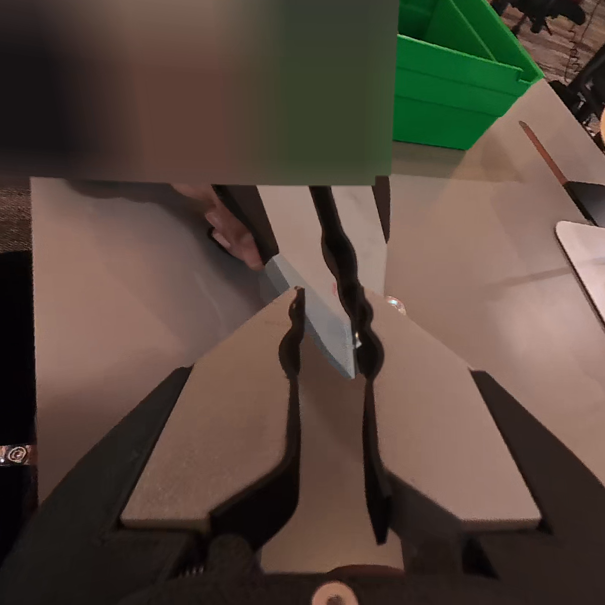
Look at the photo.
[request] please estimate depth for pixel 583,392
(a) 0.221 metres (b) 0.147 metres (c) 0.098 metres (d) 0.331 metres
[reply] (d)
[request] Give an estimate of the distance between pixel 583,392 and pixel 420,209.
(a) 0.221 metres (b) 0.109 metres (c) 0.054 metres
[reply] (a)
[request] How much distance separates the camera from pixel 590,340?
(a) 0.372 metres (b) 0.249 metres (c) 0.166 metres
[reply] (a)
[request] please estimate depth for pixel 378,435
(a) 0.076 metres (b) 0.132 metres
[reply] (a)
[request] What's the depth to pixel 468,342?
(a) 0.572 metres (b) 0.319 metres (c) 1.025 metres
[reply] (b)
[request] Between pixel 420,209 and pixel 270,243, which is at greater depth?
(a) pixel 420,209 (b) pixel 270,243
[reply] (a)
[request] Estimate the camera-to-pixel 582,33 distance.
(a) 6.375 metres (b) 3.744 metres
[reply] (b)
